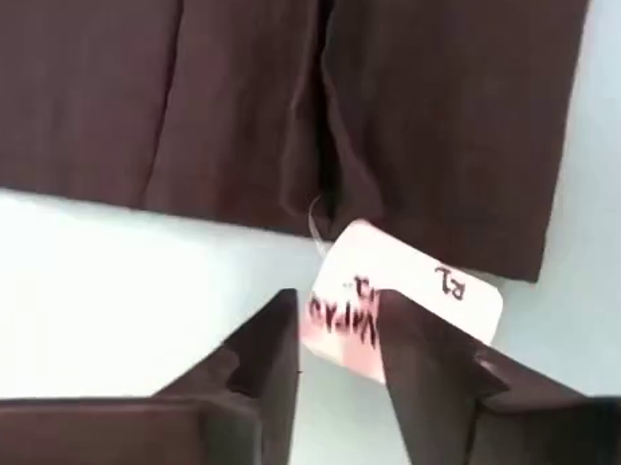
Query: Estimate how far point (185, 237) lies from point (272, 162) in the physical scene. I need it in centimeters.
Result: 4 centimeters
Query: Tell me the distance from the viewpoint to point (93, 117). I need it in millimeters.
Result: 158 millimeters
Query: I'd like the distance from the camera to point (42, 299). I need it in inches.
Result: 6 inches
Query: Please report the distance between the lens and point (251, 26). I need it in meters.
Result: 0.14 meters
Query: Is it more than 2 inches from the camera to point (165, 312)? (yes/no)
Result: yes
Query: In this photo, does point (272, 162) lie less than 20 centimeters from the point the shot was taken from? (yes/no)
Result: yes
